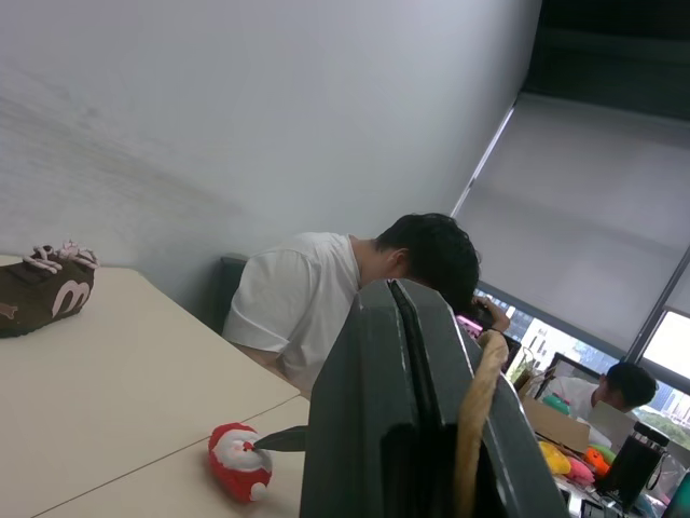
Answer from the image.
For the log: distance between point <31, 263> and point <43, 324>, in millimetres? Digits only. 69
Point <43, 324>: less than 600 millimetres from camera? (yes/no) Yes
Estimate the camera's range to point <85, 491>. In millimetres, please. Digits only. 310
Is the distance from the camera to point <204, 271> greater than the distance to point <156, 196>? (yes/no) Yes
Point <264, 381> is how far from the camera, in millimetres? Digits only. 652
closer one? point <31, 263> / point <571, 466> point <31, 263>
